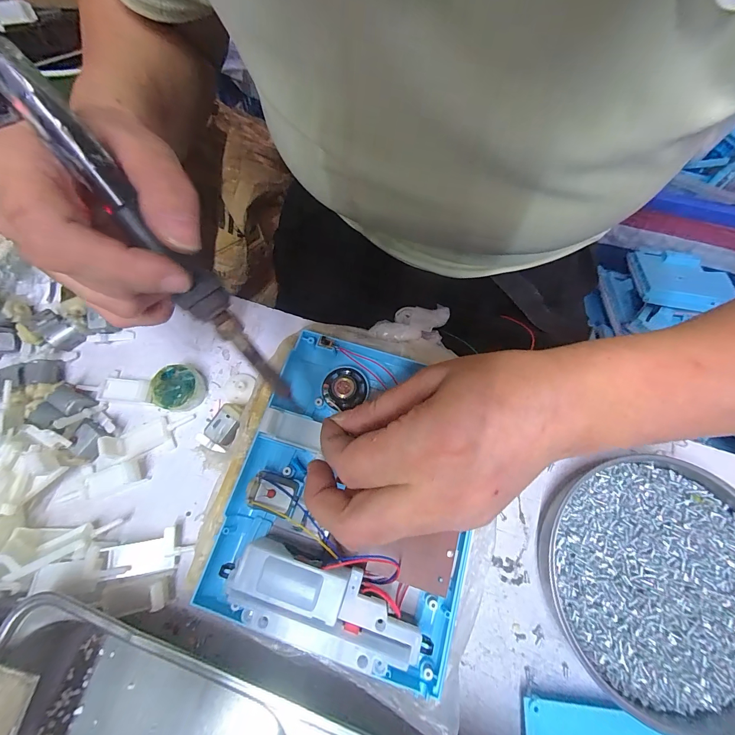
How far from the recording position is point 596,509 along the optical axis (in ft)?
0.722

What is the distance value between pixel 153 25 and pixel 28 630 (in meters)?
0.394

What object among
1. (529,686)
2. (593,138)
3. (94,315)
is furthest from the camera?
(94,315)

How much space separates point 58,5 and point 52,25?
0.022 metres

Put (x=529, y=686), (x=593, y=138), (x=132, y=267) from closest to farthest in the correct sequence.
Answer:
(x=132, y=267) → (x=593, y=138) → (x=529, y=686)

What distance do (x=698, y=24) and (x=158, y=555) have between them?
361 mm

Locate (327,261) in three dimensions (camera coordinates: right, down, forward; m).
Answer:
(-0.043, -0.114, 0.365)

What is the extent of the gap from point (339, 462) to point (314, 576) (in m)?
0.056

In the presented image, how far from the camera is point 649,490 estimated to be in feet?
0.727

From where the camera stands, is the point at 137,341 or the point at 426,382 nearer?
the point at 426,382

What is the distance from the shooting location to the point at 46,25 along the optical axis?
396 millimetres

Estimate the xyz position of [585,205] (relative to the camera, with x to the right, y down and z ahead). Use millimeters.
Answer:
(123, -91, 191)

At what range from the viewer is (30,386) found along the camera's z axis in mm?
238

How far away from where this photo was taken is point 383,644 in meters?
0.160

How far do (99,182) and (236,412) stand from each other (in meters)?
0.143

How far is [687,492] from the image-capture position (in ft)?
0.713

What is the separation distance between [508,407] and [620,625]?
0.569 feet

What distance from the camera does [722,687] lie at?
0.188 metres

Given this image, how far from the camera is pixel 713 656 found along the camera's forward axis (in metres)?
0.193

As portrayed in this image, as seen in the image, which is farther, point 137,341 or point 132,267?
point 137,341

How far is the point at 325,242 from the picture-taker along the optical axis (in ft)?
1.188

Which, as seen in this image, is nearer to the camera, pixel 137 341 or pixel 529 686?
pixel 529 686

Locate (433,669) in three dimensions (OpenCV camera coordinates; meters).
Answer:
(0.032, 0.147, 0.166)
